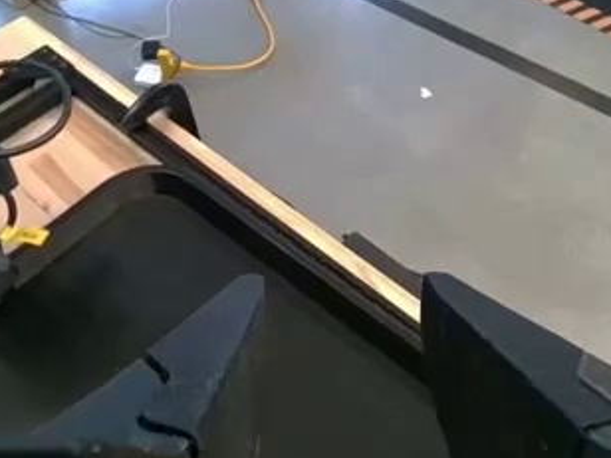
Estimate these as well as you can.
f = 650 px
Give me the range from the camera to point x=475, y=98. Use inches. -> I'd estimate 75.4in.
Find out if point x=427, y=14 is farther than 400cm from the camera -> no
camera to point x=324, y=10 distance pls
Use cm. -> I'd estimate 222.2cm.
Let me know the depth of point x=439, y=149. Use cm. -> Depth: 180.0cm.
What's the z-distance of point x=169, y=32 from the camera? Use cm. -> The depth is 219.9cm.
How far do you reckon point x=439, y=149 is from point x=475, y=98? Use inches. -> Estimated: 9.6in.
